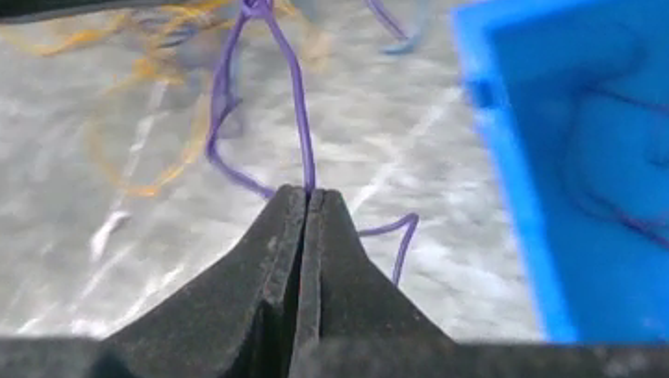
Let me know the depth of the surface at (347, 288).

9.4 cm.

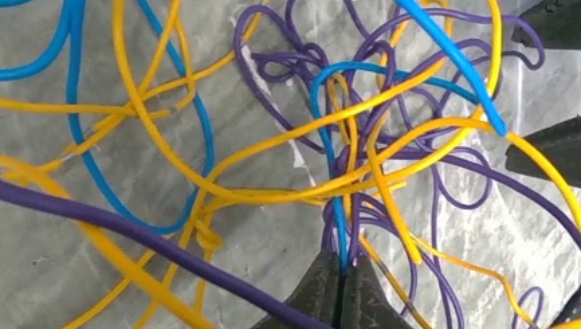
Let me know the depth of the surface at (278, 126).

18.0 cm.

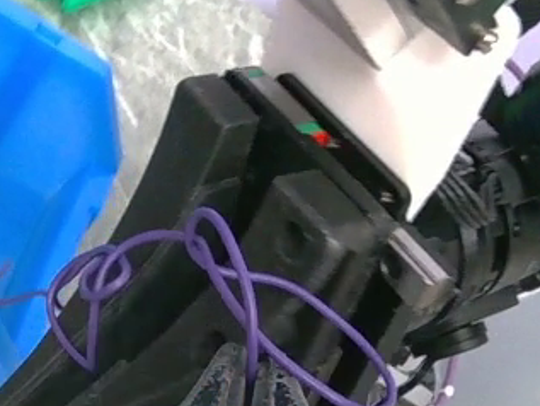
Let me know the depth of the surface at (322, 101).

17.2 cm.

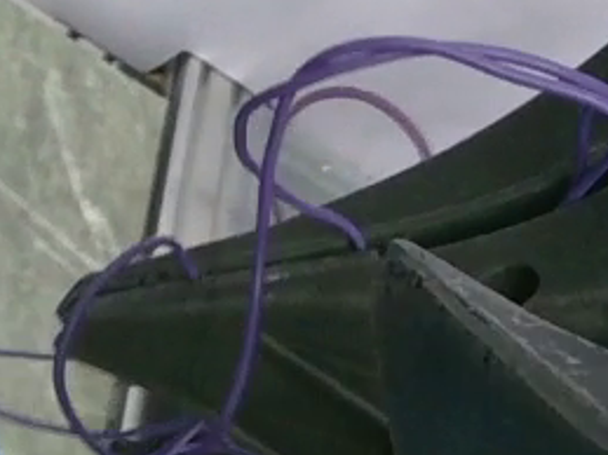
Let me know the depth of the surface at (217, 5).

64.3 cm.

